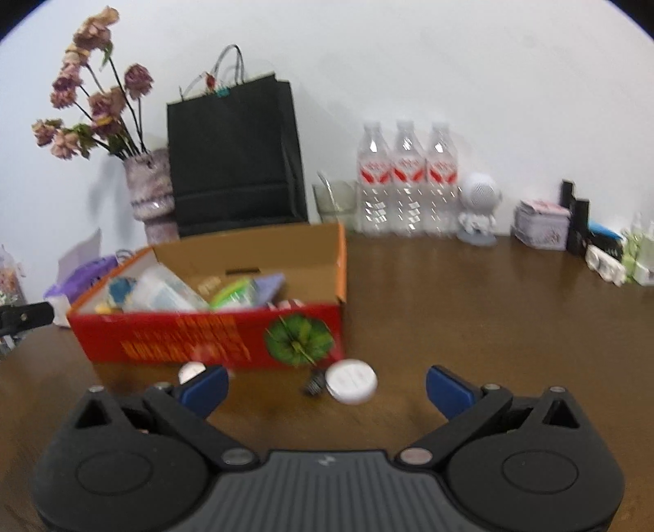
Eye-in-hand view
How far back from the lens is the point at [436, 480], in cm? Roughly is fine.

About 5 centimeters.

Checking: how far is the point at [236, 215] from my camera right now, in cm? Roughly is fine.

About 54 centimeters.

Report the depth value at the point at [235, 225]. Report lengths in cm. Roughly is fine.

About 55 centimeters.

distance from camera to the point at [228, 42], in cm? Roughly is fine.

About 46 centimeters.

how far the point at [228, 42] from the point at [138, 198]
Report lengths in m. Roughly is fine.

About 0.40 meters.

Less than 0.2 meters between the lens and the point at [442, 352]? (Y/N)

N.

